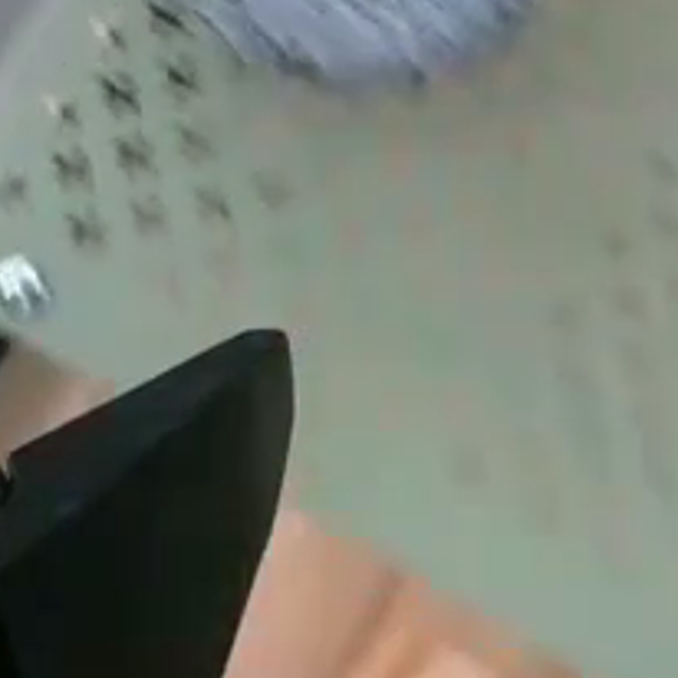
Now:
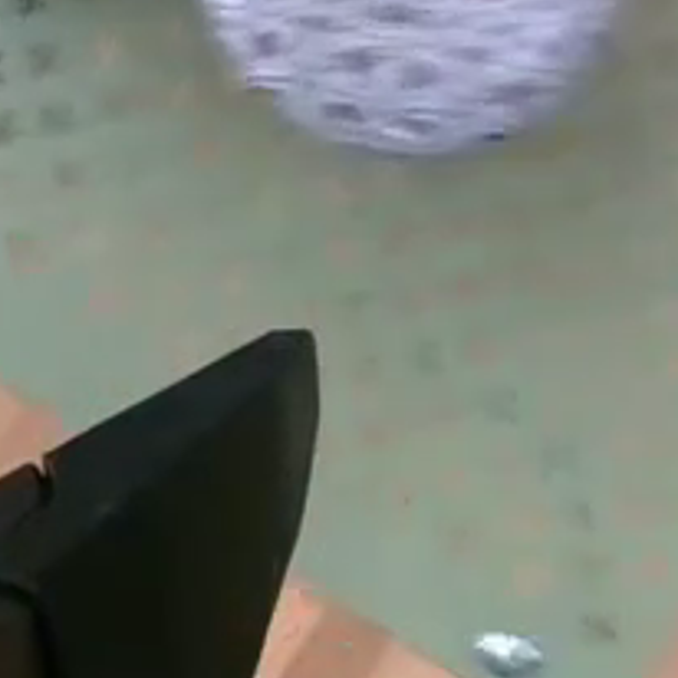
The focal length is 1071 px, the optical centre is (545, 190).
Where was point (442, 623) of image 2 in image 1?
out of view
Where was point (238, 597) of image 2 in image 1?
on the gripper
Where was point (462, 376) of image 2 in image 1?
out of view
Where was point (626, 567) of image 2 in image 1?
out of view
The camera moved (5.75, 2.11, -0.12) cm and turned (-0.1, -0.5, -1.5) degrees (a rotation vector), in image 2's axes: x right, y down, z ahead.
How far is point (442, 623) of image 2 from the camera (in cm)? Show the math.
In image 1: out of view, so can't triangulate
Depth by eye ≈ 20.2 cm
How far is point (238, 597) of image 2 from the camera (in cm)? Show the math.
In image 1: it moves with the camera, so can't triangulate
Depth by eye ≈ 8.6 cm
